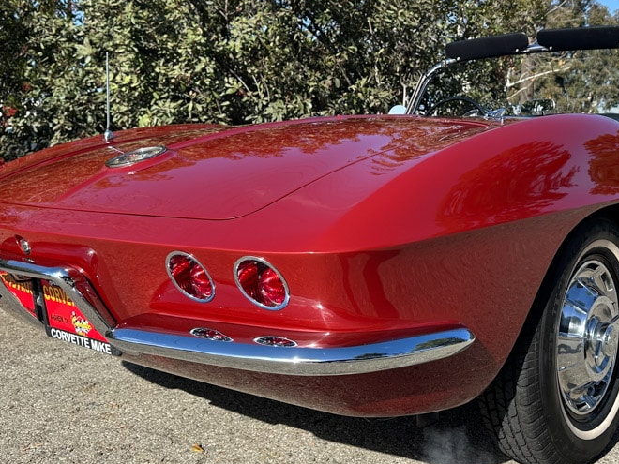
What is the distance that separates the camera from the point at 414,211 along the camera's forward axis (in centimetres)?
178

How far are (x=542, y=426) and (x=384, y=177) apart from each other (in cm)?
87

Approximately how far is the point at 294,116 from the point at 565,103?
8.75 feet

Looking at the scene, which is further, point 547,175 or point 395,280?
point 547,175

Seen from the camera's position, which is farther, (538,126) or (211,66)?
(211,66)

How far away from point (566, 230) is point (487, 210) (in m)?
0.34

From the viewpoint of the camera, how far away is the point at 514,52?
371cm

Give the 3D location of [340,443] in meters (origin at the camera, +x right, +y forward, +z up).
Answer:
(0.11, 2.59, -0.69)

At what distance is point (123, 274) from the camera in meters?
2.12

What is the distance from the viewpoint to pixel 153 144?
2.86 meters

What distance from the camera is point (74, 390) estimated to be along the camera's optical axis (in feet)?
10.5

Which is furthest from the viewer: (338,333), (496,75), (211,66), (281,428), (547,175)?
(496,75)

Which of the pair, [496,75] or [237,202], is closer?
[237,202]

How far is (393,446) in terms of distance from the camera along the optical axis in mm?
2555

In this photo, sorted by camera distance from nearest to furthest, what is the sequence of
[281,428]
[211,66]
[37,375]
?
[281,428], [37,375], [211,66]

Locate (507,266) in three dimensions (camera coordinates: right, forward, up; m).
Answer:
(0.50, 1.94, -0.09)

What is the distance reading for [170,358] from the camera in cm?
196

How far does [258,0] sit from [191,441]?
13.4ft

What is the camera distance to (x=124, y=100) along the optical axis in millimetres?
6086

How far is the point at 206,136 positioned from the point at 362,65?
3861mm

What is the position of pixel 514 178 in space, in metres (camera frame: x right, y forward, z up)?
(0.53, 1.97, 0.14)

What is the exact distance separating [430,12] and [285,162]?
4.59 m

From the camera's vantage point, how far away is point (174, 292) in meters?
2.01
